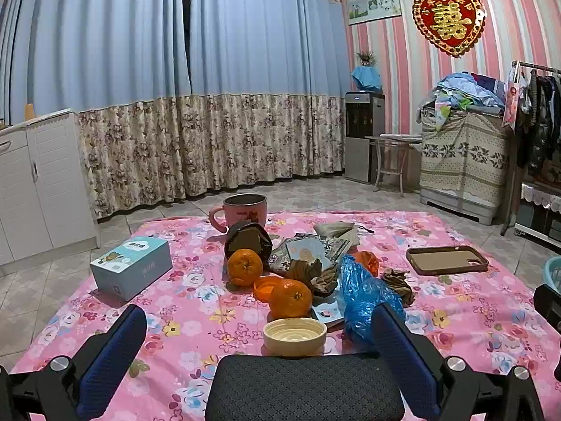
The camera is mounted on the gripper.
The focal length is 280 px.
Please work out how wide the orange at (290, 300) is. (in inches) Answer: 1.8 inches
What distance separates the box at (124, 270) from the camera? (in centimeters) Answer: 32.4 centimeters
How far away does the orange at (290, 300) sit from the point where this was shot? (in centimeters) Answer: 27.8 centimeters
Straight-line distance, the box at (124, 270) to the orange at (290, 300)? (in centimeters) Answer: 21.1 centimeters
